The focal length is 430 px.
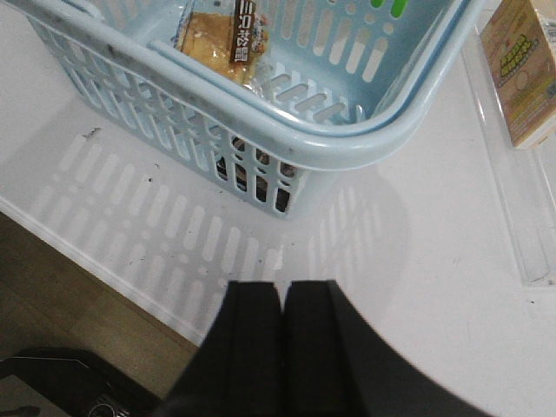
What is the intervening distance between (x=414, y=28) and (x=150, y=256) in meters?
0.291

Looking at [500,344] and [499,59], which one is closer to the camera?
[500,344]

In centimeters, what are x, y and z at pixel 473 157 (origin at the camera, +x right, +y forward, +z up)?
(20.2, 43.8, 4.1)

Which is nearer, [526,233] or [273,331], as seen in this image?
[273,331]

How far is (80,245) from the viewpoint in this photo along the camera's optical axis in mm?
366

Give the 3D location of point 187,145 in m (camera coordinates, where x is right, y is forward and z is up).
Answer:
(-0.072, 0.350, 0.043)

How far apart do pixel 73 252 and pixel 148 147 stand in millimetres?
116

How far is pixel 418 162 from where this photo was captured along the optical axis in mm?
431

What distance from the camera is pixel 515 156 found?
0.443 metres

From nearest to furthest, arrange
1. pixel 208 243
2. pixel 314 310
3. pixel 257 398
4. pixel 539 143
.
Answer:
pixel 257 398, pixel 314 310, pixel 208 243, pixel 539 143

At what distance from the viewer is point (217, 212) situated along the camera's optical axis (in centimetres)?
38.9

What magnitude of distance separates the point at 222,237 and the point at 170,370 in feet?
2.619

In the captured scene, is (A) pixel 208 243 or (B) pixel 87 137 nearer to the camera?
(A) pixel 208 243

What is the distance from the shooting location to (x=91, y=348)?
3.453ft

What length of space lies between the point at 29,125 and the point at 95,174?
8.2 centimetres

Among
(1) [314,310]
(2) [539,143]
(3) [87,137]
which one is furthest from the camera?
(2) [539,143]

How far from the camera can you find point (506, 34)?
450 mm

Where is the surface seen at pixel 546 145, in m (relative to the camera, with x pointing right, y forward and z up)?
(0.283, 0.451, 0.055)

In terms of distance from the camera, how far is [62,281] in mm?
1112

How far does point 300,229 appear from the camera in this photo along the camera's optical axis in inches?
15.33

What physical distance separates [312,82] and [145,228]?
8.91 inches

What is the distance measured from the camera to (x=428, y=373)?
350mm

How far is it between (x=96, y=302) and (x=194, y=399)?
1141 millimetres
